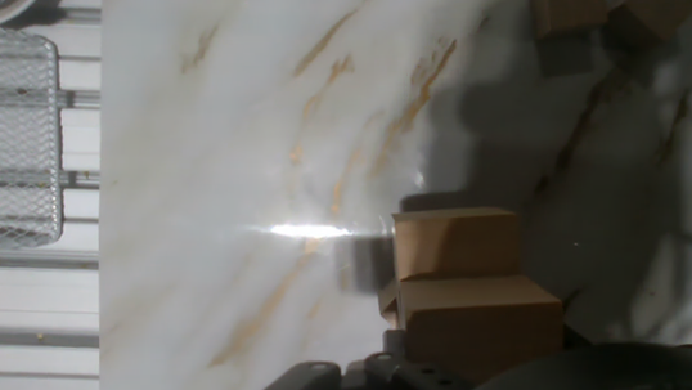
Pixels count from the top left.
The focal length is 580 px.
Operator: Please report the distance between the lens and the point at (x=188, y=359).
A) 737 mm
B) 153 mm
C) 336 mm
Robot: C
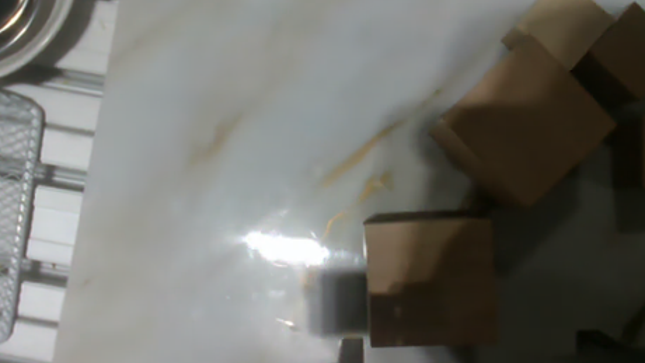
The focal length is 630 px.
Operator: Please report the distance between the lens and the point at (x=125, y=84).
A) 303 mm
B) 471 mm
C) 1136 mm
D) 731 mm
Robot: A
